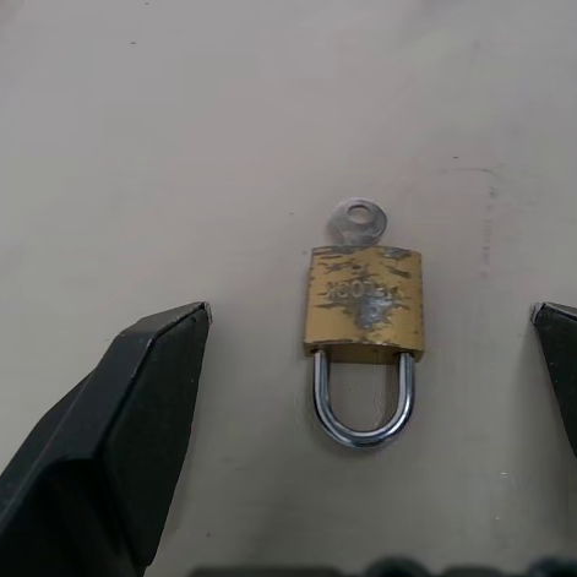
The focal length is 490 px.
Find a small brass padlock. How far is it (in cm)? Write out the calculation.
Location: (364, 309)
Edges: (306, 322), (422, 322)
Size in pixels = 422 − 306 = 116 px
Actual size ≈ 2.1 cm
Depth = focal length × actual size / size in pixels = 490 × 2.1 / 116 = 8.9 cm
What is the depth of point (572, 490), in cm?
8.3
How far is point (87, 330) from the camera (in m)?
0.095
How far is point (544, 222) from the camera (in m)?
0.107
